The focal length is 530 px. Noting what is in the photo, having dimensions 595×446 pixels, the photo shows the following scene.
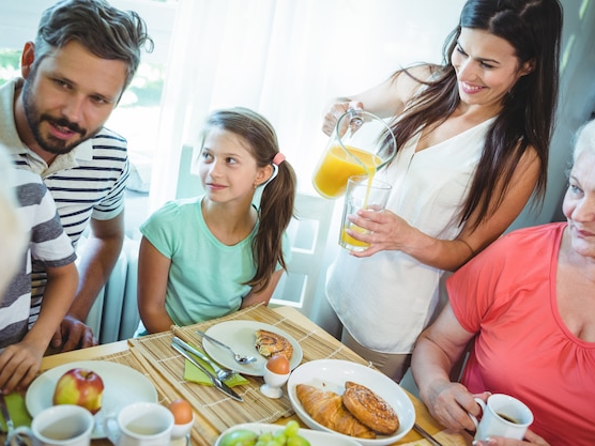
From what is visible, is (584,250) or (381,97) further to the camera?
(381,97)

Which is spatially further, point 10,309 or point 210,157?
point 210,157

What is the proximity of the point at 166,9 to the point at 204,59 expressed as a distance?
0.30 meters

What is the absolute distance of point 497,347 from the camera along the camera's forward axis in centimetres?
134

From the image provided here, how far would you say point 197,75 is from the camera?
1.83 meters

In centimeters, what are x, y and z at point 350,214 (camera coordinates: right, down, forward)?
(14, -2, 137)

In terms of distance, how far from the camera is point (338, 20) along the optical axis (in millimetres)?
1980

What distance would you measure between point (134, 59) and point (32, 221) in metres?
0.44

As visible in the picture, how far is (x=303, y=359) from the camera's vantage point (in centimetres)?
128

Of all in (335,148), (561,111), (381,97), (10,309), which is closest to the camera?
(10,309)

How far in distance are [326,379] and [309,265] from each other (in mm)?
1045

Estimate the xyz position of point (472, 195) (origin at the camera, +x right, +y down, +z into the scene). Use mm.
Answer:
(486, -77, 1478)

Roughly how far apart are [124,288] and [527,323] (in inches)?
54.0

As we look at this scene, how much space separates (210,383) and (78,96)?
27.4 inches

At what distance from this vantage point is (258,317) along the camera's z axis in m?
1.44

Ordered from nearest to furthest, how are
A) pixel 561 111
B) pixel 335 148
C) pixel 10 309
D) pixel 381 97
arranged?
pixel 10 309 → pixel 335 148 → pixel 381 97 → pixel 561 111

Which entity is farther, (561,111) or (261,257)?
(561,111)

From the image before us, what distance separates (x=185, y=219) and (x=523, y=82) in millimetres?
1046

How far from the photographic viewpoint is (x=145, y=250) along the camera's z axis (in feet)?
5.22

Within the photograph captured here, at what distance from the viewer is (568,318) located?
51.1 inches

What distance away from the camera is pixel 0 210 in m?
0.53

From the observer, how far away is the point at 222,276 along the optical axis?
1638mm

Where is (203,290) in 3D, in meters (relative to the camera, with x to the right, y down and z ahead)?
(-0.29, 0.21, 1.64)
